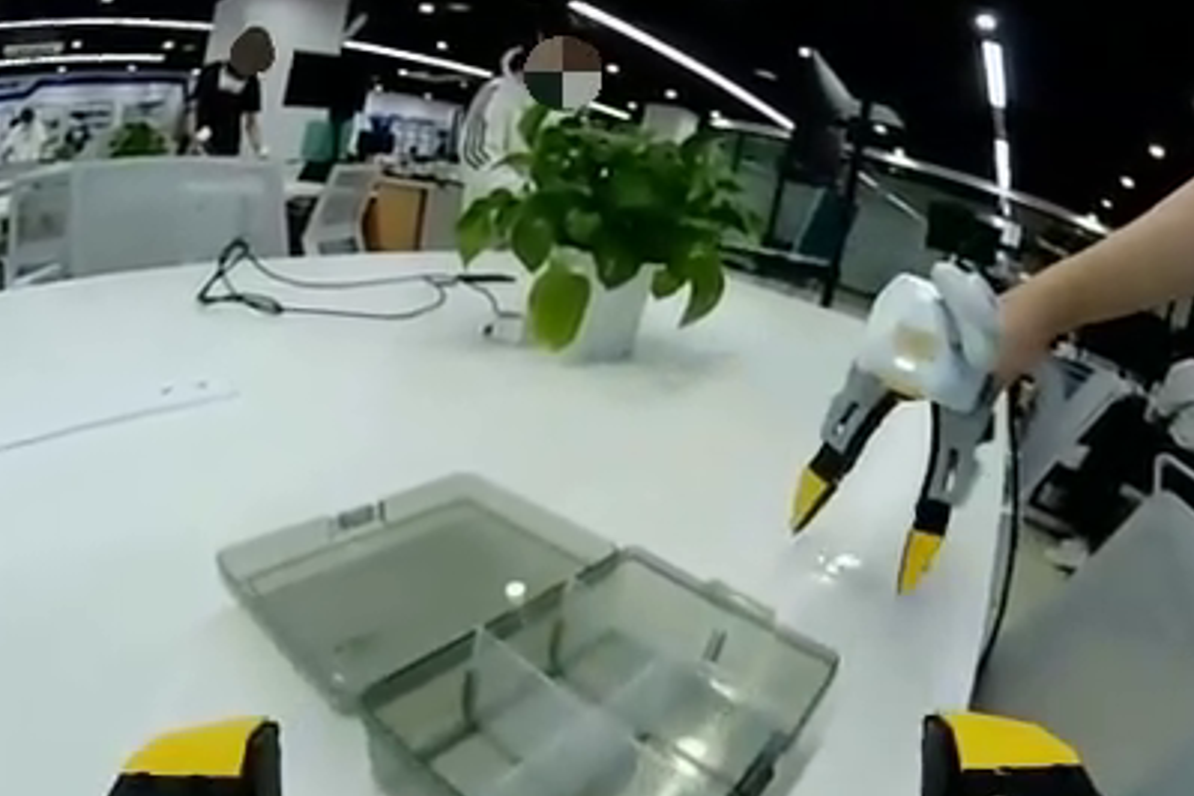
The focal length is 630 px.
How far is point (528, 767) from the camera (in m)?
0.22
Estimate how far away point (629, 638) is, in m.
0.31
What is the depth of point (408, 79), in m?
4.84
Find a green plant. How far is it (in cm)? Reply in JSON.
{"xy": [629, 199], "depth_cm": 64.4}
